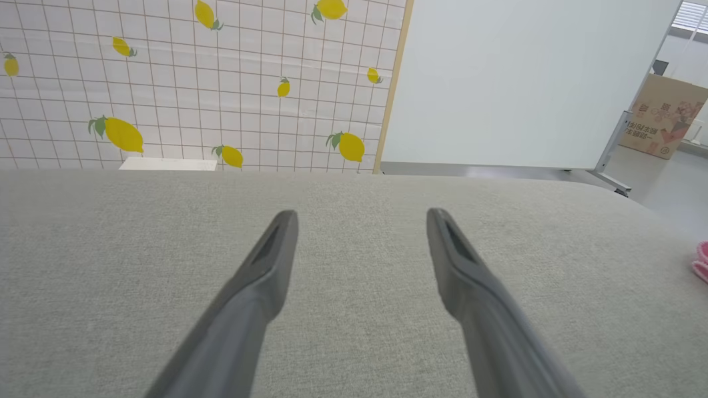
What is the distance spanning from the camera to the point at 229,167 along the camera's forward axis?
0.897 metres

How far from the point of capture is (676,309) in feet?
0.991

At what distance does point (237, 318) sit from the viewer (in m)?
0.067

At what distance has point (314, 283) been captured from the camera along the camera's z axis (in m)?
0.252

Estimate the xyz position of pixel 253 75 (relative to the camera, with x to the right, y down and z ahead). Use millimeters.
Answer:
(-247, -307, 790)

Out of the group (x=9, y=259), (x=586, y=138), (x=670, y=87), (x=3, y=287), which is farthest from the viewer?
(x=670, y=87)

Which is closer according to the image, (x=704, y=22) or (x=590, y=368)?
(x=590, y=368)

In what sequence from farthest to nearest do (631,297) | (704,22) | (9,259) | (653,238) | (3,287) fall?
1. (704,22)
2. (653,238)
3. (631,297)
4. (9,259)
5. (3,287)

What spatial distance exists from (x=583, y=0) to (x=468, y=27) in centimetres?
42.0

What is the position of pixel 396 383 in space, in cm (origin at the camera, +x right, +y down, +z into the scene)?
(2.6, 11.3, 19.8)

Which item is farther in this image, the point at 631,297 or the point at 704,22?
the point at 704,22

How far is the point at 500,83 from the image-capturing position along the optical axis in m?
1.109

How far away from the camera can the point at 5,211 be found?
27.2 cm

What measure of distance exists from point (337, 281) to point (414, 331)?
69mm

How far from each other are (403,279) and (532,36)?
3.671 ft

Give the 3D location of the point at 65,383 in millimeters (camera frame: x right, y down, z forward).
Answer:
(-155, 100, 165)

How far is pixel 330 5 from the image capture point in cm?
75.0

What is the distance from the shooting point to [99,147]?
792 millimetres

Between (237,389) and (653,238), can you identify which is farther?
(653,238)

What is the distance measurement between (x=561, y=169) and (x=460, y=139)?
1.965 ft

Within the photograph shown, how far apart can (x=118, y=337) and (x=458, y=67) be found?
1.102 meters

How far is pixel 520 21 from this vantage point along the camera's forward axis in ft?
3.297

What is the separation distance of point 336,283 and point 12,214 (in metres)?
0.295
